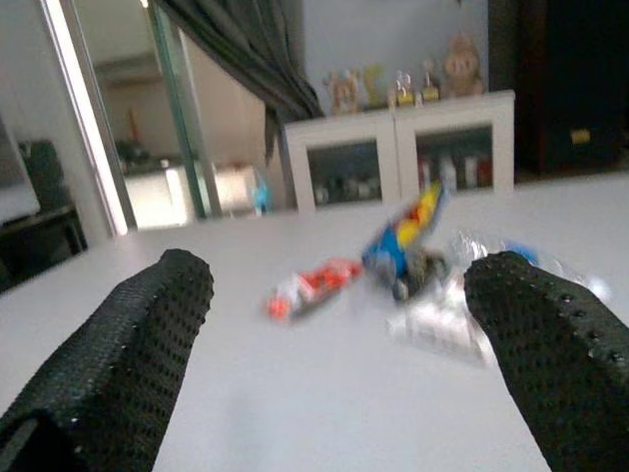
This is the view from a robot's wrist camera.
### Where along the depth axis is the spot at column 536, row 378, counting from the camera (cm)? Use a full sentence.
Looking through the camera, the spot at column 536, row 378 is about 8 cm away.

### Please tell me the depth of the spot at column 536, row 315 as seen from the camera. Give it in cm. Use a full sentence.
In this image, the depth of the spot at column 536, row 315 is roughly 8 cm.

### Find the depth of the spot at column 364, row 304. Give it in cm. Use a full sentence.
In camera coordinates, the spot at column 364, row 304 has a depth of 45 cm.

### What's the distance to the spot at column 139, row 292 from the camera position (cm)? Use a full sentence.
The spot at column 139, row 292 has a depth from the camera of 7 cm.

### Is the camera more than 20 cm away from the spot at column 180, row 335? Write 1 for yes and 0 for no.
0

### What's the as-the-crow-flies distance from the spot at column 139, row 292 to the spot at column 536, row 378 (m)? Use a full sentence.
The real-world distance between the spot at column 139, row 292 and the spot at column 536, row 378 is approximately 0.08 m.

